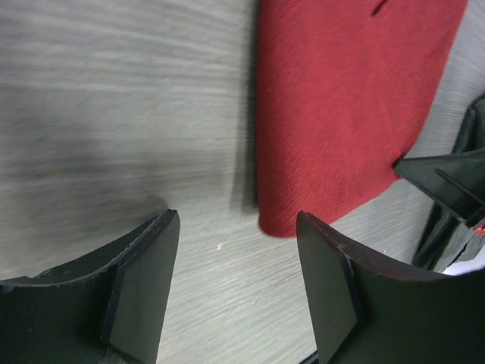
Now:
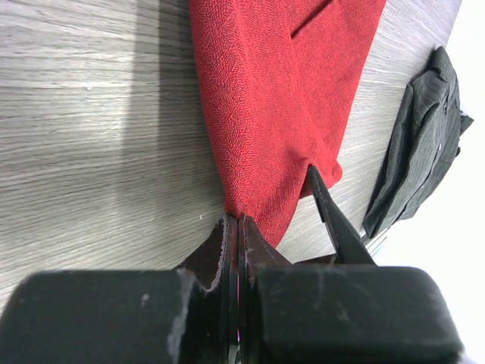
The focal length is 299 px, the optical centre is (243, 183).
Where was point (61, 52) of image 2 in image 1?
[57, 46]
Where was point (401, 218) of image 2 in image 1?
[459, 259]
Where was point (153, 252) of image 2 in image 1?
hidden
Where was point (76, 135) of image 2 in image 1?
[71, 143]
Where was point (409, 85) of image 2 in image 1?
[470, 108]
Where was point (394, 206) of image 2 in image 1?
[451, 245]
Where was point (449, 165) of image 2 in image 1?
out of view
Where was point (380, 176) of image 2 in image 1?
[435, 209]
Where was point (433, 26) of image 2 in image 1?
out of view
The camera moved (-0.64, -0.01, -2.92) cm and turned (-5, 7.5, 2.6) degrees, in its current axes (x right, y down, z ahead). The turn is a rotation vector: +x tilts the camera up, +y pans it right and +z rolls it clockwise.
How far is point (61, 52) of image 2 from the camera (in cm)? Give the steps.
Match in image 1: (57, 46)
Lens distortion: small
With the camera's turn undone = (57, 46) rotated by (5, -7.5, -2.6) degrees = (-21, 8)
Shift in x = -21 - 61 = -82 px
Pixels from centre = -21 - 243 = -264 px
Depth = (focal length × move right - pixels from centre × move ahead) / shift = (299 × (-0.64) - (-264) × (-2.92)) / (-82) = (-191.36 - 770.88) / (-82) = -962.24 / (-82) = 11.7 cm
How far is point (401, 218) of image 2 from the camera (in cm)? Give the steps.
Match in image 1: (459, 259)
Lens distortion: small
With the camera's turn undone = (459, 259) rotated by (5, -7.5, -2.6) degrees = (404, 219)
Shift in x = 404 - 401 = 3 px, too small to triangulate
Estimated depth ≈ 65.7 cm
